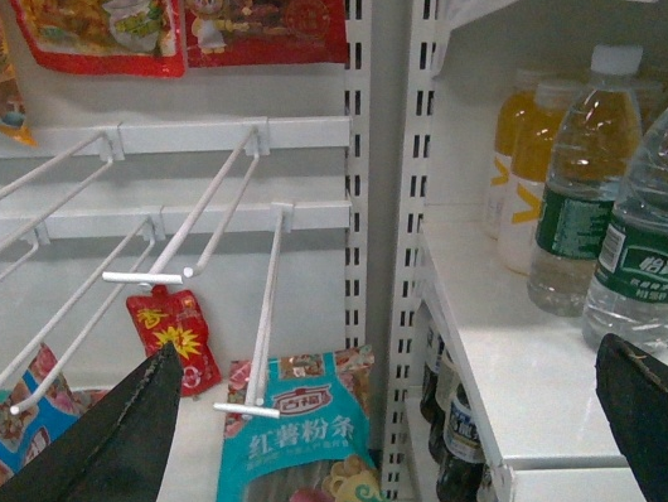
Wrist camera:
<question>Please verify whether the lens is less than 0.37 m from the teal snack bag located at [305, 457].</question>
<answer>no</answer>
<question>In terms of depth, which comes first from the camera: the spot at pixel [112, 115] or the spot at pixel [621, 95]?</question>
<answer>spot at pixel [621, 95]</answer>
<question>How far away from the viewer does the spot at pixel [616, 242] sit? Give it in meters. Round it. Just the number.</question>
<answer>0.35</answer>
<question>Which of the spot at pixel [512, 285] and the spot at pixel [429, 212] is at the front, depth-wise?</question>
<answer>spot at pixel [512, 285]</answer>
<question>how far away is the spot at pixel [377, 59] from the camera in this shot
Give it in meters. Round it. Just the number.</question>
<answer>0.53</answer>
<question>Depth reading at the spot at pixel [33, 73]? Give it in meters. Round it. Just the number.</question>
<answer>0.50</answer>
